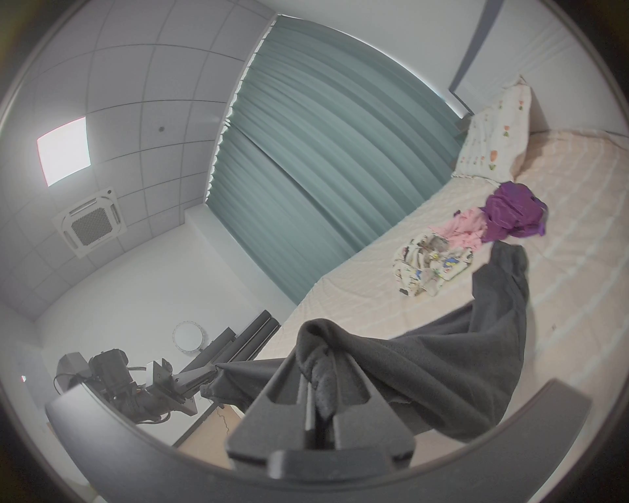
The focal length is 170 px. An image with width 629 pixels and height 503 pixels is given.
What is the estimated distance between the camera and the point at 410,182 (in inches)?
53.18

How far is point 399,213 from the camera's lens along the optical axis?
5.034ft

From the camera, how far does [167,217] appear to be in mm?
2421

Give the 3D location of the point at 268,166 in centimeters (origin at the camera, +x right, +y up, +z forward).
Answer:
(-57.8, 107.3, 196.5)

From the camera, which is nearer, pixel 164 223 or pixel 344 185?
pixel 344 185

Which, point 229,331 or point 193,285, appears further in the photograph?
point 193,285

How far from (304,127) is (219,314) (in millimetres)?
2956

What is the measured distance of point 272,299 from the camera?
9.369ft

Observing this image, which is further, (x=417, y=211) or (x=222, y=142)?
(x=222, y=142)

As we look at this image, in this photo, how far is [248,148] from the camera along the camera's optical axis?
1962 mm

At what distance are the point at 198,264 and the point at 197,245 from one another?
414 mm

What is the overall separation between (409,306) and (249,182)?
2.432 metres

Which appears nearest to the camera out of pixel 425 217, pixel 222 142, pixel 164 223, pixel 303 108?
pixel 425 217

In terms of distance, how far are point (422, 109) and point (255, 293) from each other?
3.212m

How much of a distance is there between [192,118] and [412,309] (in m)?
2.768

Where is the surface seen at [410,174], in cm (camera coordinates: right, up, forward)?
(86.5, 69.6, 132.2)

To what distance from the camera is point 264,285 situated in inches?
114.47

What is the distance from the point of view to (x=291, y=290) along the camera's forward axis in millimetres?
2928

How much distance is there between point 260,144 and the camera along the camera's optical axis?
186.4 cm

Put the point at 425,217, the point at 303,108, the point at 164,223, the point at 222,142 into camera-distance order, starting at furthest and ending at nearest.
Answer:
the point at 164,223
the point at 222,142
the point at 303,108
the point at 425,217

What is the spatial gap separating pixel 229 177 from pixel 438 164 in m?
2.713

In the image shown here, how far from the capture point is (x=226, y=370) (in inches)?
7.50

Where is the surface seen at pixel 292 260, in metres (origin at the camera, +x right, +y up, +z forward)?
(-0.322, -0.135, 2.551)
